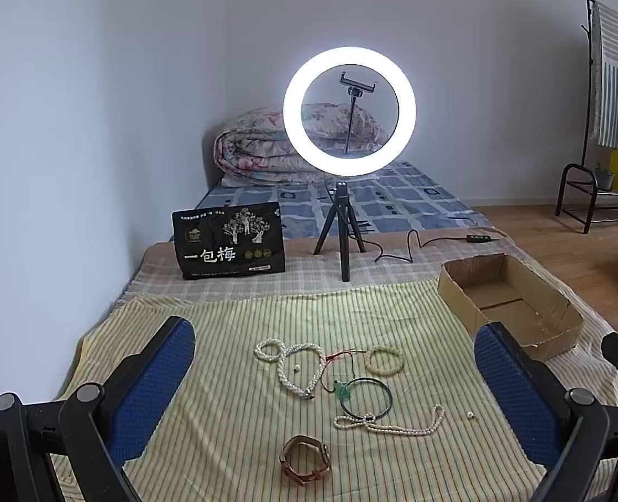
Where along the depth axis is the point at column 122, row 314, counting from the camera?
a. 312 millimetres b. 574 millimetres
b.

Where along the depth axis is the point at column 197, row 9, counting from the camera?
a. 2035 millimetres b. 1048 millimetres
b.

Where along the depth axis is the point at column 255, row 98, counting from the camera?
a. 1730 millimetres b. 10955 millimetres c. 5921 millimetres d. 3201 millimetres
a.

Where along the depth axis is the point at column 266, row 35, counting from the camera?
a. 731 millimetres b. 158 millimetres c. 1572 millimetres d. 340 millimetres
c.

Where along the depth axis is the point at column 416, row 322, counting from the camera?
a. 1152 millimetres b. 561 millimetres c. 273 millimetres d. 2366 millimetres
b.

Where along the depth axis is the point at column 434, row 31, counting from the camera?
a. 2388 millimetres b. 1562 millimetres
b.

